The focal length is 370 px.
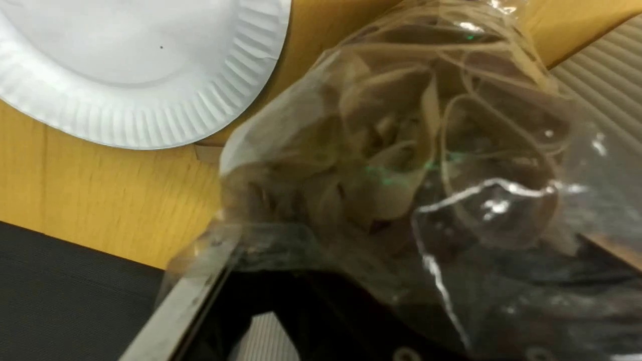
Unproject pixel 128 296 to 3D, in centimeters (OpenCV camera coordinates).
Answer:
(-20.2, 12.1, 38.6)

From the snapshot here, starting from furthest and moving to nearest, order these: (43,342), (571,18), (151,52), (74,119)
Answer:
1. (43,342)
2. (74,119)
3. (151,52)
4. (571,18)

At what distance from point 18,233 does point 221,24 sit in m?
0.310

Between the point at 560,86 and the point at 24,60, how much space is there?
1.089ft

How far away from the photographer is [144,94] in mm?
255

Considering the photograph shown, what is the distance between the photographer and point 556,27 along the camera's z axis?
0.703ft

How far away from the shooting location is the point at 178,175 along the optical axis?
30.6 cm

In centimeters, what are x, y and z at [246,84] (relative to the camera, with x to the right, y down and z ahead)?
(-4.8, -6.2, 23.4)

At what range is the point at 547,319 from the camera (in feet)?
0.265

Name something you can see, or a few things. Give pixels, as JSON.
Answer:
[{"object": "bag", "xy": [501, 220]}]

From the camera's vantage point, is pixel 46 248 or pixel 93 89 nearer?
pixel 93 89

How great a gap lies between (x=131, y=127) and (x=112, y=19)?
71mm

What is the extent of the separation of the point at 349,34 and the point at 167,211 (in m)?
0.224

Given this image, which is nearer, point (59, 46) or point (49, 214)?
point (59, 46)

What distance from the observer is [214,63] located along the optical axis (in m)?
0.235

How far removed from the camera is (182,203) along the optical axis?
0.326 metres

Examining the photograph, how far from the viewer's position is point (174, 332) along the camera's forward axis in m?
0.083

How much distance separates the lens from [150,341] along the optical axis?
3.18 inches
